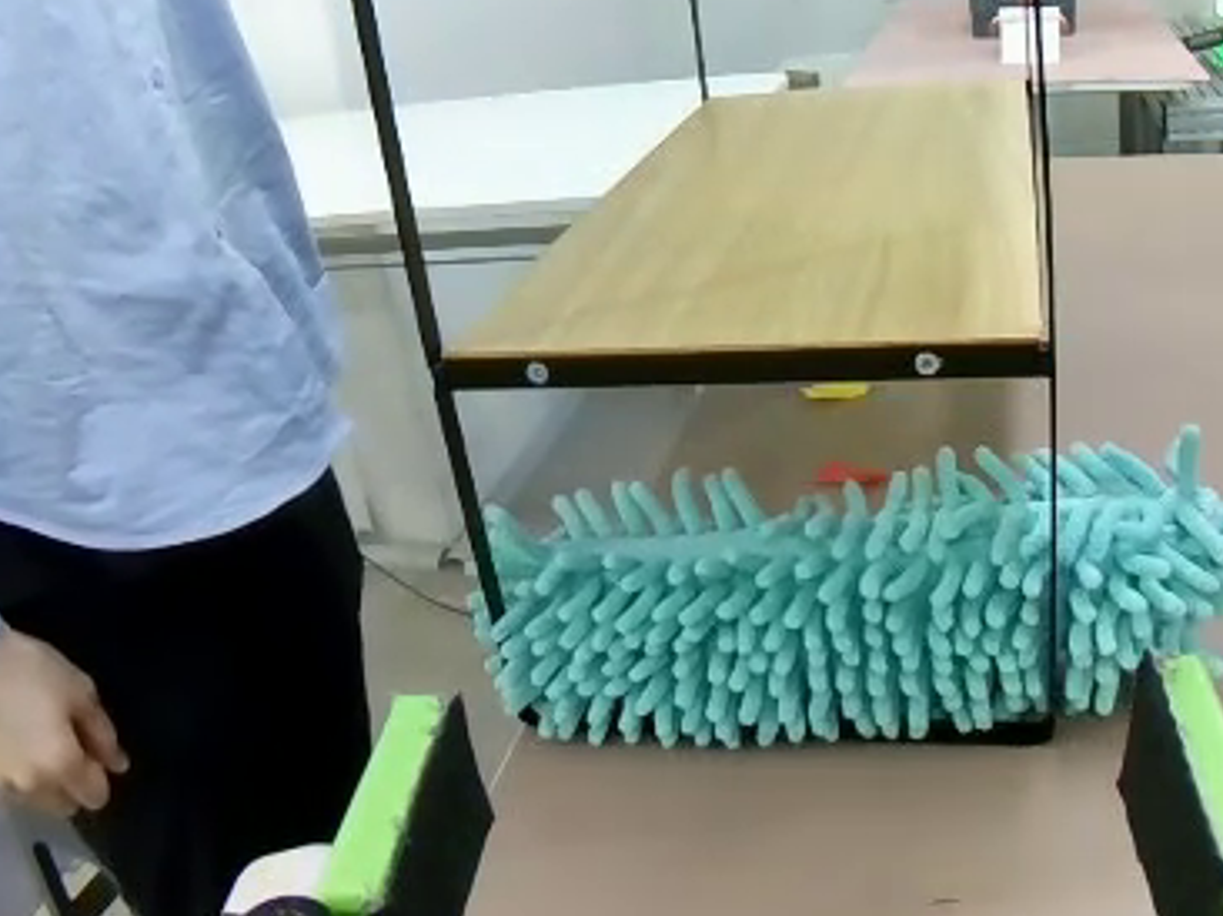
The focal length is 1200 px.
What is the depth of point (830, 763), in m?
0.42
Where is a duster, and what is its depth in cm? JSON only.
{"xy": [857, 596], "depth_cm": 39.5}
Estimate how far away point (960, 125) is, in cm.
59.5
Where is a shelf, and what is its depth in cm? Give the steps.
Location: (773, 205)
Opposite edges: (556, 242), (1040, 228)
Size in the image = sqrt((1040 - 556)**2 + (242 - 228)**2) = 484 px
True size ~ 19.3 cm
Depth = focal length * true size / size in the image = 1200 * 19.3 / 484 = 47.9 cm
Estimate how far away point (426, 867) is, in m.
0.12
